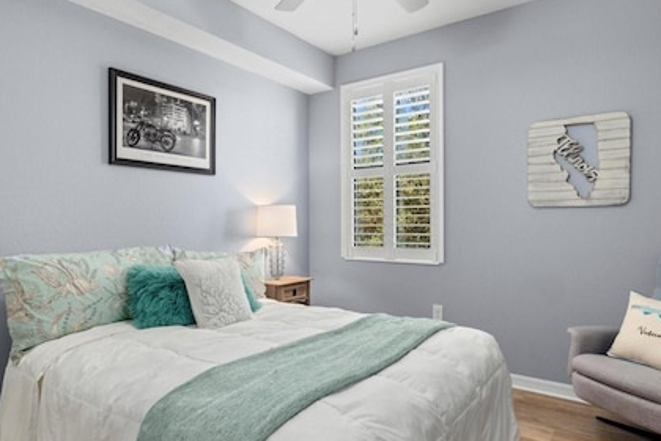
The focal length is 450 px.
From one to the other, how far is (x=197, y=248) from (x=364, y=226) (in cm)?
151

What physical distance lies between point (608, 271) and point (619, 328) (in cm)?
42

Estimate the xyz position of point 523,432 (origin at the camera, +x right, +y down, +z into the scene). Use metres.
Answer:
(1.12, 1.23, 2.59)

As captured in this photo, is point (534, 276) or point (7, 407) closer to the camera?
point (7, 407)

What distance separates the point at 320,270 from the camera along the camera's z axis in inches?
171

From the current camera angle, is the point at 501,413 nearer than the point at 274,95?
Yes

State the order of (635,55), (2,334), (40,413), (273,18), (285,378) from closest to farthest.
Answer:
(285,378) → (40,413) → (2,334) → (635,55) → (273,18)

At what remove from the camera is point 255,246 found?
3826 millimetres

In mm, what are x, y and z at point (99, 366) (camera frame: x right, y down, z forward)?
(-907, 573, 1751)

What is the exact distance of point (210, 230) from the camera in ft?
11.3

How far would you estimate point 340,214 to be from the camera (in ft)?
13.8

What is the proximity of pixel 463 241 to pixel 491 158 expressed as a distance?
0.67 metres

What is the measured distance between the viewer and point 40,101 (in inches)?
97.8

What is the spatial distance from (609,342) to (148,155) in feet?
10.1

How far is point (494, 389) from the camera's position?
6.63ft

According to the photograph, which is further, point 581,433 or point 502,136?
point 502,136

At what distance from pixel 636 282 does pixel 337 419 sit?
2.48m

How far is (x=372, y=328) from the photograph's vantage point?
221 cm

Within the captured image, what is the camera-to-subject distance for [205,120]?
11.1ft

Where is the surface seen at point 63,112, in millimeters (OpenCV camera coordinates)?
(-1538, -619, 2590)

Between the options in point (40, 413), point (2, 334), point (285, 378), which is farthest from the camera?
point (2, 334)

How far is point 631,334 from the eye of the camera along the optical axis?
2419 mm

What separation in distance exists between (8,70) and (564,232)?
3.49m
